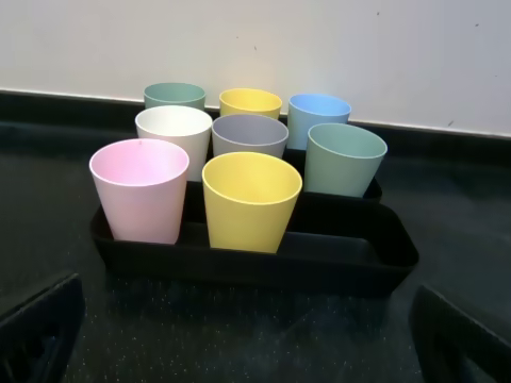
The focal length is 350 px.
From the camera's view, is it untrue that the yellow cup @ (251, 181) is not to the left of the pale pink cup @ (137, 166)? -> no
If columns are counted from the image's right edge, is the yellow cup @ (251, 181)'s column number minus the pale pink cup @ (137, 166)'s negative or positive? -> negative
